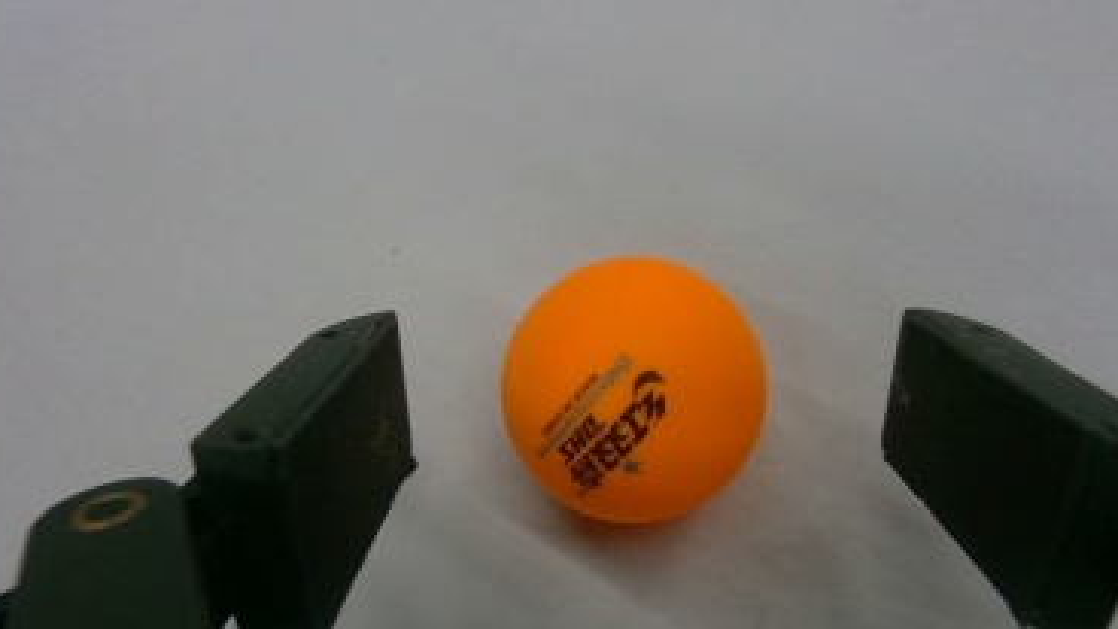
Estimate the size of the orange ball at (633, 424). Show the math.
True size: about 3.8 cm
Endpoints: (633, 259), (633, 521)
Apparent size = 521 - 259 = 262 px
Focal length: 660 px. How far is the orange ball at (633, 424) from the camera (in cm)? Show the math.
Distance from the camera = focal length * true size / apparent size = 660 * 3.8 / 262 = 9.6 cm
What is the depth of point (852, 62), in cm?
15.0
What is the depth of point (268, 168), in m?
0.156
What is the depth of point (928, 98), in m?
0.143
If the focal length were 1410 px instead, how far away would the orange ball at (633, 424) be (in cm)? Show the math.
Distance from the camera = focal length * true size / apparent size = 1410 * 3.8 / 262 = 20.5 cm
